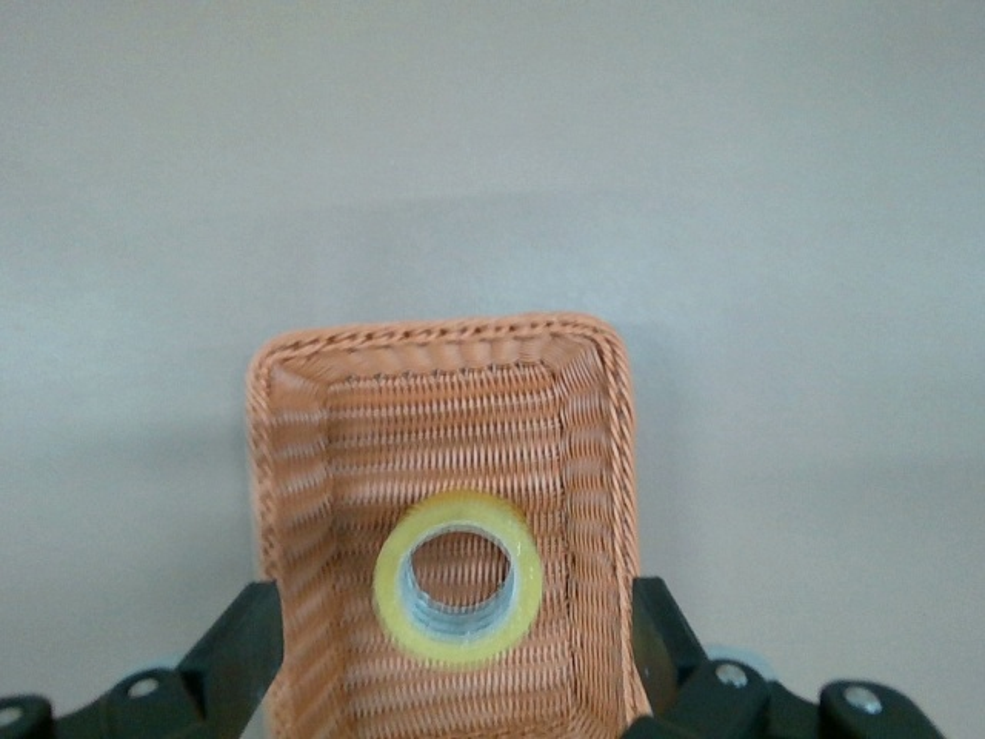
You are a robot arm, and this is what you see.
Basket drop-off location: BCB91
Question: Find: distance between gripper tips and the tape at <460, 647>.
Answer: 27.0 cm

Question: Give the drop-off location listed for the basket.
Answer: The basket's drop-off location is BCB91.

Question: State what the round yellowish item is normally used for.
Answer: It is normally used for sticking things together or sealing packages.

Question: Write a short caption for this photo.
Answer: Roll of tape in a woven basket

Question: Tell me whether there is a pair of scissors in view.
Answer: No, there isn't.

